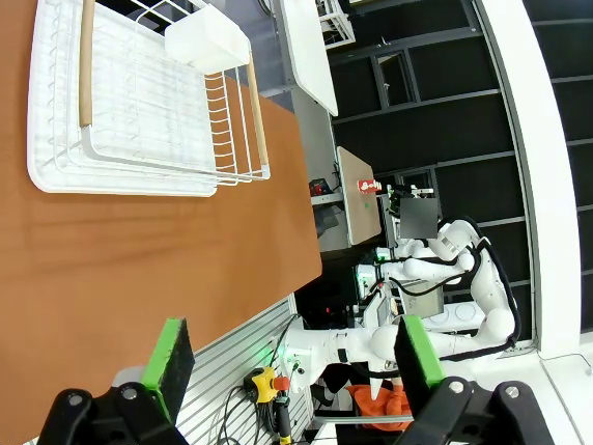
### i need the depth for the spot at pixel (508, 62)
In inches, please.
around 161 inches

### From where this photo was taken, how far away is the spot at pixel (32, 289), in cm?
around 35 centimetres

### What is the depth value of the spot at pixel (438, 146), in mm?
around 4728 millimetres

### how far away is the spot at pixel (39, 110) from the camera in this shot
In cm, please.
around 39 centimetres

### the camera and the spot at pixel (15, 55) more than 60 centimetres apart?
no

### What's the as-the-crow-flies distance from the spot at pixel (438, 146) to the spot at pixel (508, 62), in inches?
around 61 inches

